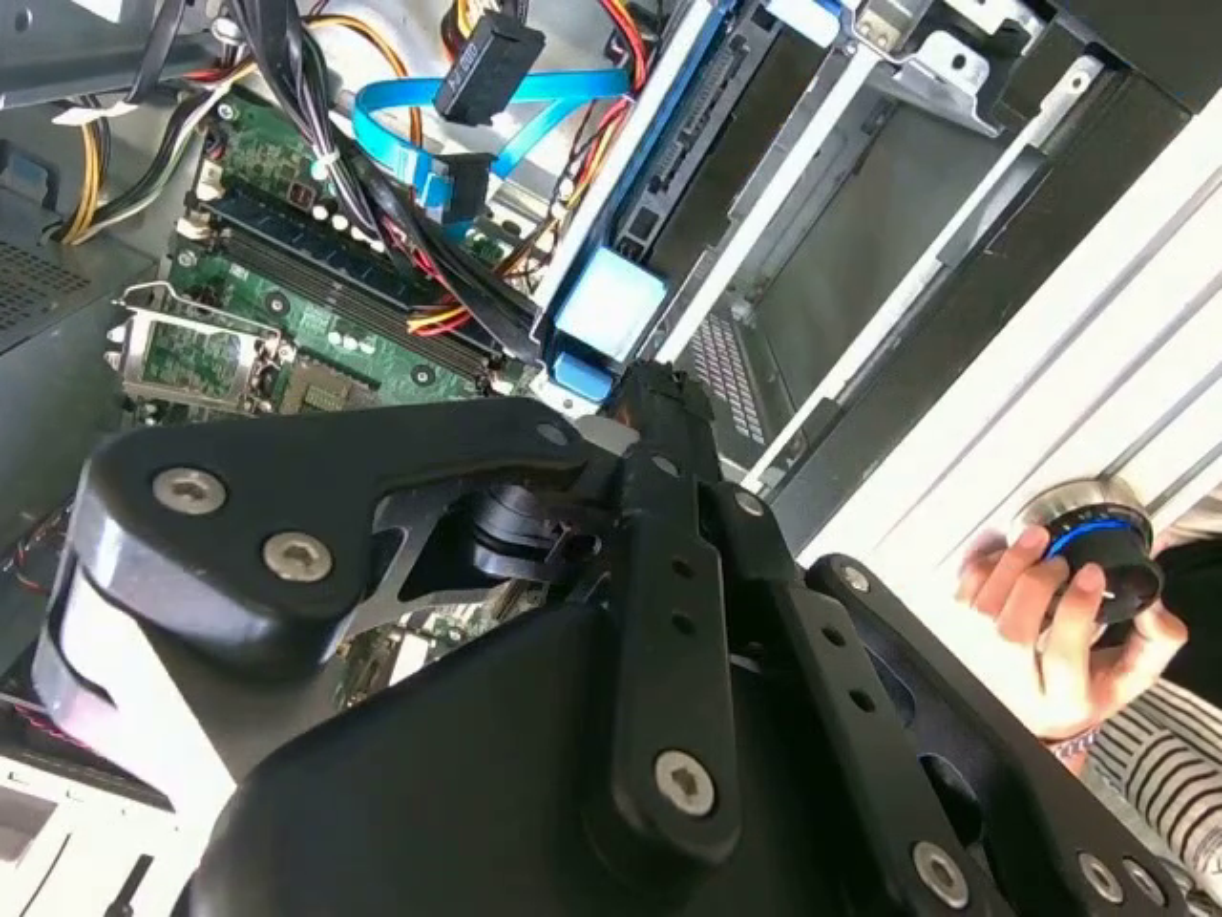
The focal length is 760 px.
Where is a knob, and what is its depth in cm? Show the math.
Position in the image: (1098, 545)
Opposite edges: (1065, 481), (1137, 611)
Size in pixels = sqrt((1137 - 1065)**2 + (611 - 481)**2) = 149 px
Actual size ~ 7.7 cm
Depth = focal length * actual size / size in pixels = 760 * 7.7 / 149 = 39.3 cm
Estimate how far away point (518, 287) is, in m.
0.292
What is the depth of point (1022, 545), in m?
0.408
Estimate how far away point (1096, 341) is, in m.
0.374
